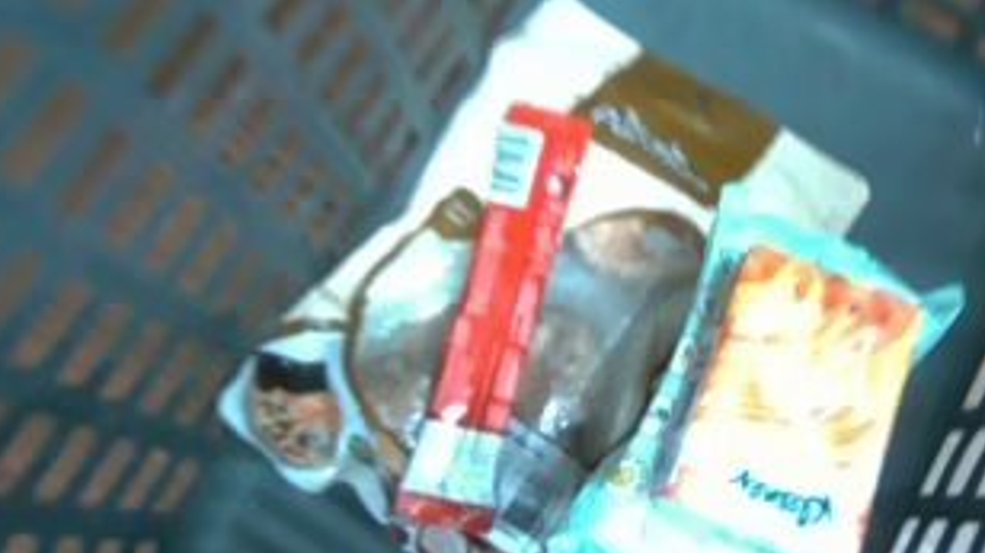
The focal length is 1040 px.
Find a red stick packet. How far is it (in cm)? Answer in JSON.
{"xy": [542, 139], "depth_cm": 39.4}
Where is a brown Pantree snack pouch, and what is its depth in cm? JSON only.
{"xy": [321, 404], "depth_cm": 36.9}
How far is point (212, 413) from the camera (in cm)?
36.0
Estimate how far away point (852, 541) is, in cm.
26.2
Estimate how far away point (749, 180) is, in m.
0.411
